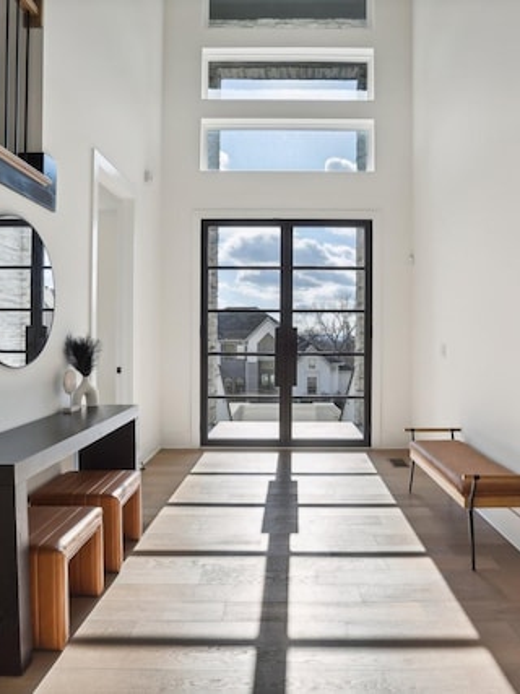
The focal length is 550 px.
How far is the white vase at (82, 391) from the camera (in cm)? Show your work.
Opposite edges: (88, 375), (88, 407)
Actual size ~ 19.8 cm
Size in the image = 407 - 375 = 32 px
Distance from the camera = focal length * actual size / size in the image = 550 * 19.8 / 32 = 340.3 cm
